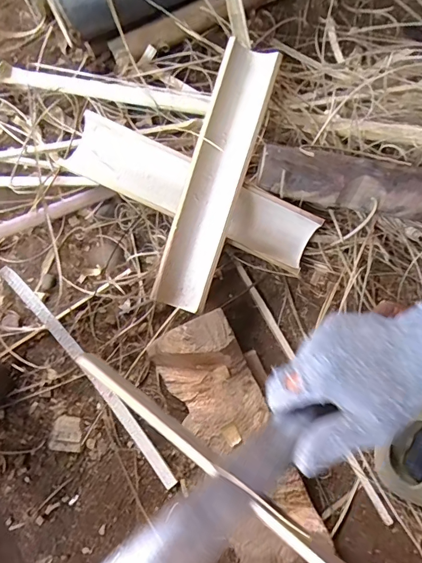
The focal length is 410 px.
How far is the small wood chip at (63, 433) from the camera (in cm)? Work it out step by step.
Endpoints: (65, 414), (65, 451)
Real size ≈ 4.8 cm
Size in the image = 451 − 414 = 37 px
Depth = focal length × real size ÷ size in the image = 410 × 4.8 ÷ 37 = 53.2 cm
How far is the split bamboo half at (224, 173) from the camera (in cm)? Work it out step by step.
Endpoints: (254, 51), (174, 306)
Real size ≈ 33.9 cm
Size in the image = √((254 − 174)² + (306 − 51)²) = 267 px
Depth = focal length × real size ÷ size in the image = 410 × 33.9 ÷ 267 = 52.1 cm
